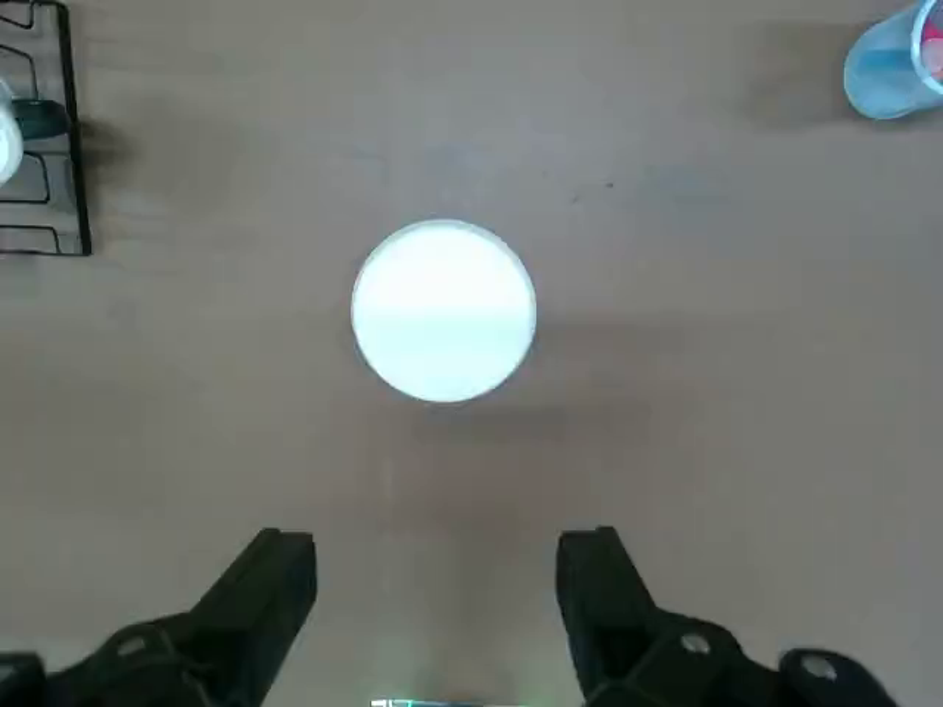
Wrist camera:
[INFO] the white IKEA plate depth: 541mm
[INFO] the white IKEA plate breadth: 176mm
